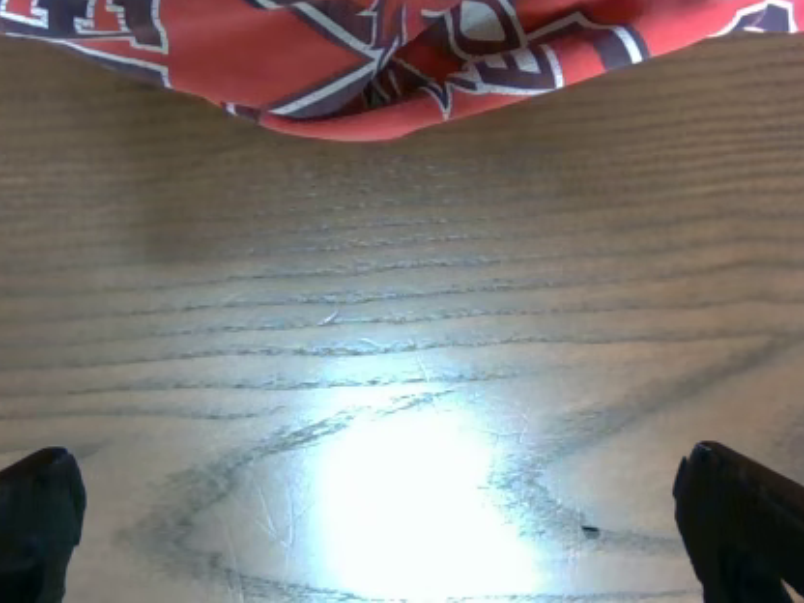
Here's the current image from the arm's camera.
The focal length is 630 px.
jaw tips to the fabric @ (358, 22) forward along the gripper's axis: 9 cm
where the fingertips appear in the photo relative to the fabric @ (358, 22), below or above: below
